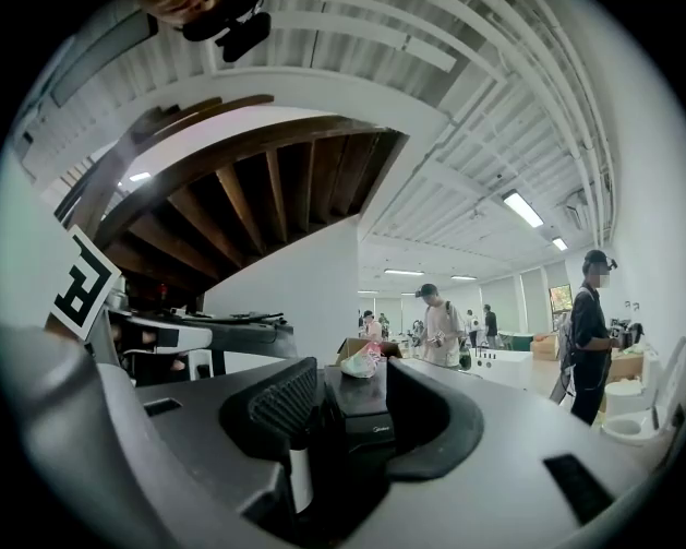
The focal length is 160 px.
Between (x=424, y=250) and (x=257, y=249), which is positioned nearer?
(x=257, y=249)

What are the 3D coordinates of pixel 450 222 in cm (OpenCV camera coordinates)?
(179.4, -88.0, 239.3)

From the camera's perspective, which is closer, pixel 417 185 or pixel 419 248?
pixel 417 185

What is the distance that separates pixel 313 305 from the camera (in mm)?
1918

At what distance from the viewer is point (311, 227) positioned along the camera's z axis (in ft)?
6.562

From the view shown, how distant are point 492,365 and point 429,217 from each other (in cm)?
288.1

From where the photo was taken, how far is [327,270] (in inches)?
80.78

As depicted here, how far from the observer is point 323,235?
82.96 inches

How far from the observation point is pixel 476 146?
3.625 feet

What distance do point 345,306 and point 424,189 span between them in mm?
1788

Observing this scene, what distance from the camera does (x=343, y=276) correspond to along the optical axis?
82.65 inches

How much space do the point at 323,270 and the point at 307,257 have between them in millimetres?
257

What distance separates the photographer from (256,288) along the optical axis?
5.800ft

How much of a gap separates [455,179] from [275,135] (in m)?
1.755

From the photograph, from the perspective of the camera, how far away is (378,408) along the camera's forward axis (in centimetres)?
42.0

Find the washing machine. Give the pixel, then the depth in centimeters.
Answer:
[361,395], 53.0 centimeters

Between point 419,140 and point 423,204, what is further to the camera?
point 423,204

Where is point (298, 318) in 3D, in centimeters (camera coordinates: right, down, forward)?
(-51.6, 50.1, 183.7)
